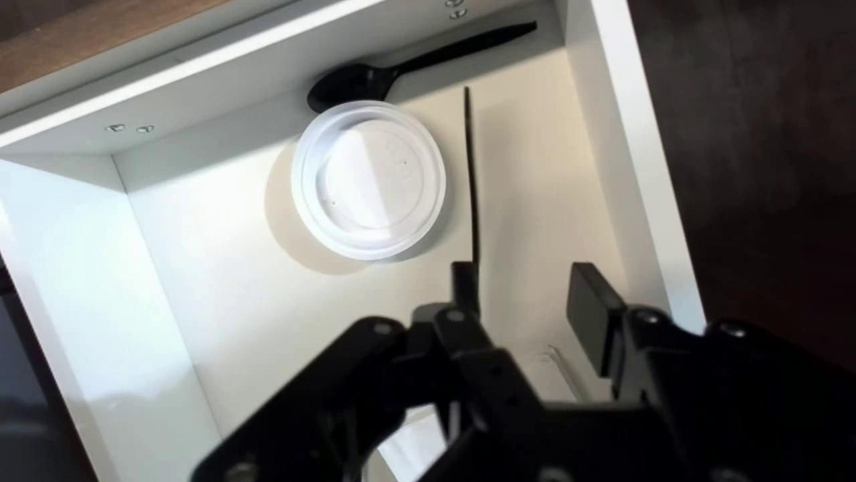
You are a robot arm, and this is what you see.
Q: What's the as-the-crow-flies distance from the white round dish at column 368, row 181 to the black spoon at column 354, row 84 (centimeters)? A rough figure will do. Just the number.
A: 6
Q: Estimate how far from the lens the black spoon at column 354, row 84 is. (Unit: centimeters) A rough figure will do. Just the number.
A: 28
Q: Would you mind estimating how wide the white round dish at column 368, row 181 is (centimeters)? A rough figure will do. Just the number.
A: 9
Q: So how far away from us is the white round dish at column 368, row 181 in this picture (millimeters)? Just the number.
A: 298
